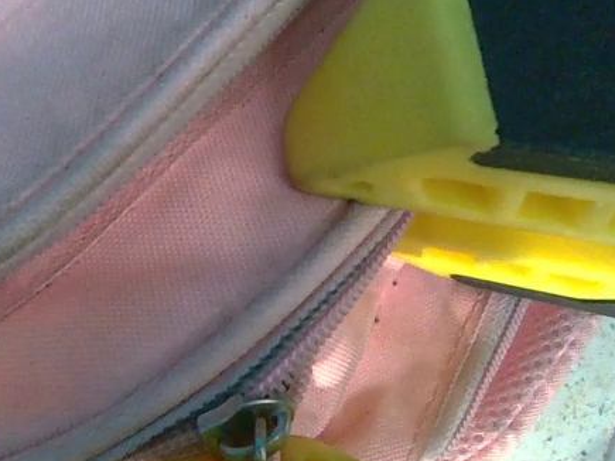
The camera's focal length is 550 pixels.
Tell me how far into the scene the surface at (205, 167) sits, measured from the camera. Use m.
About 0.088 m from the camera.
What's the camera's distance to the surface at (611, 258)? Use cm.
It's 9.0 cm away.
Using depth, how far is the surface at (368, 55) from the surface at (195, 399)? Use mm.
Close to 54 mm.
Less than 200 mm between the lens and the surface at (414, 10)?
yes
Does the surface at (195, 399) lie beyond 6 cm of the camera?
yes
